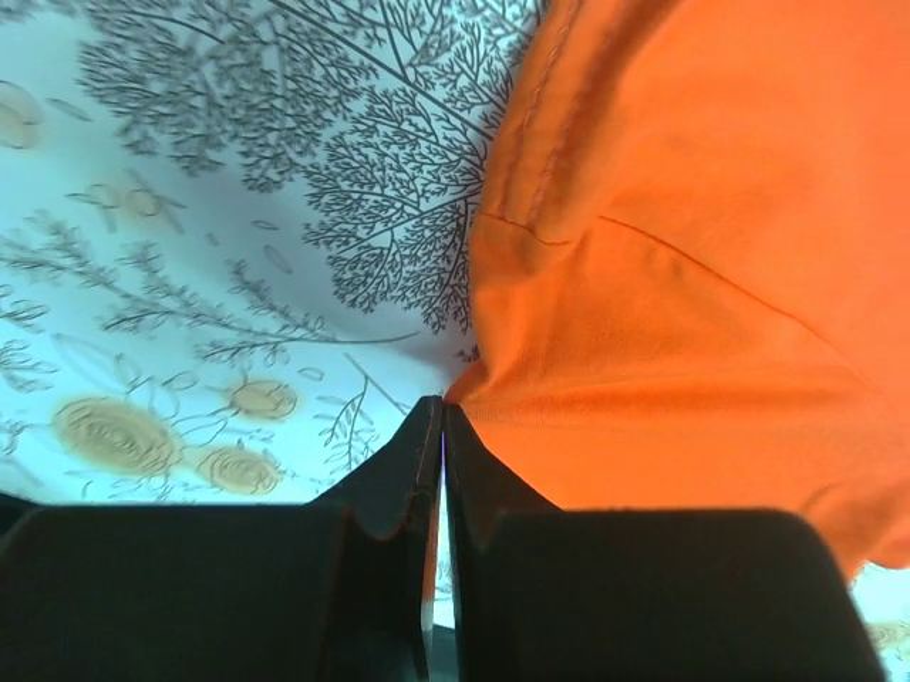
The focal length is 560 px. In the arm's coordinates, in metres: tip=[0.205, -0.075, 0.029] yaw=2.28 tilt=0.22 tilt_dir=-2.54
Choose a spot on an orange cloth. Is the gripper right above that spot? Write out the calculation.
Orange cloth: at (690, 237)
Where the gripper would land: (438, 369)
Gap right in the image ≈ 0.061 m
Gap up in the image ≈ 0.044 m
Image right, in the arm's axes = (cos(yaw), sin(yaw)) = (cos(2.28), sin(2.28)) = (-0.651, 0.759)
Image up, in the arm's axes = (-sin(yaw), cos(yaw)) = (-0.759, -0.651)
Move = gap right × image right + gap up × image up = 0.061 × (-0.651, 0.759) + 0.044 × (-0.759, -0.651) = (-0.073, 0.018) m
New position = tip + move = (0.205, -0.075) + (-0.073, 0.018) = (0.132, -0.057) m
Length of the move = √((-0.073)² + 0.018²) = 0.075 m
Lined up (within 0.02 m)? 0.075 ≥ 0.02, so no
